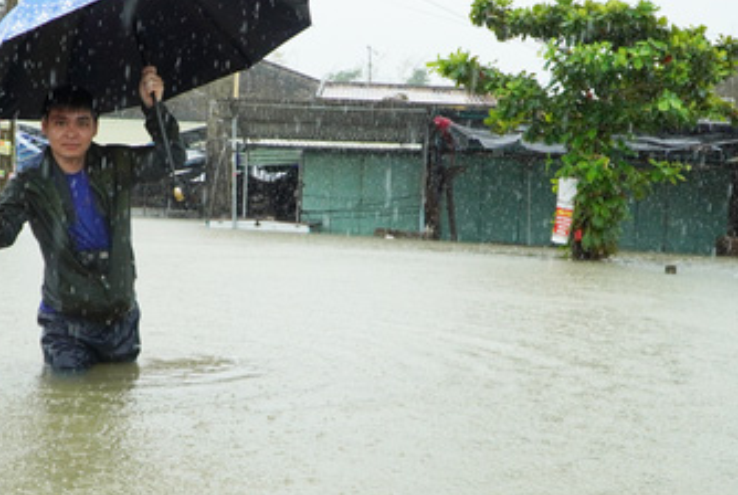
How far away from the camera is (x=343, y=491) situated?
11.6ft

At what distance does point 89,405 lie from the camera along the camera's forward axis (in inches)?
182

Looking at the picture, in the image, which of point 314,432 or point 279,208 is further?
point 279,208

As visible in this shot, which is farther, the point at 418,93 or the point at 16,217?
the point at 418,93

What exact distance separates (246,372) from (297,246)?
44.4 ft

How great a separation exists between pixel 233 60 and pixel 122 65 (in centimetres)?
56

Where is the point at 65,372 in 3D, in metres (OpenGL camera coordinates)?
(-1.53, -0.63, -5.20)

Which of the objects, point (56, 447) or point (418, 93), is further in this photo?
point (418, 93)

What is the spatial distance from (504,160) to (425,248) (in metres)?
6.17

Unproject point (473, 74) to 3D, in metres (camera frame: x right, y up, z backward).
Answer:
(1.74, 2.94, -18.70)

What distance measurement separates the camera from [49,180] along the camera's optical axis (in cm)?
493

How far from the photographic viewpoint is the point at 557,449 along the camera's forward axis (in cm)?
436

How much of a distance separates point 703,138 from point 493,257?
7.21m

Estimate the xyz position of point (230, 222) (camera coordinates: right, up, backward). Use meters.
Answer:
(-3.60, 0.66, -27.54)

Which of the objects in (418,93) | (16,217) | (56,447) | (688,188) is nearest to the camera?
(56,447)

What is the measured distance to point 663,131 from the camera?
24.5m

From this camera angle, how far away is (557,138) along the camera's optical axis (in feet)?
63.2

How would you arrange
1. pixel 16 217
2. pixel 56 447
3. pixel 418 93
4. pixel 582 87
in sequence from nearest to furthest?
pixel 56 447, pixel 16 217, pixel 582 87, pixel 418 93

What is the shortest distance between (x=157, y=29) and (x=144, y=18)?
0.10m

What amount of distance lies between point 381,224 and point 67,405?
2255cm

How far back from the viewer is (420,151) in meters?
26.1

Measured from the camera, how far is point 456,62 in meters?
18.3

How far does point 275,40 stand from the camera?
5421mm
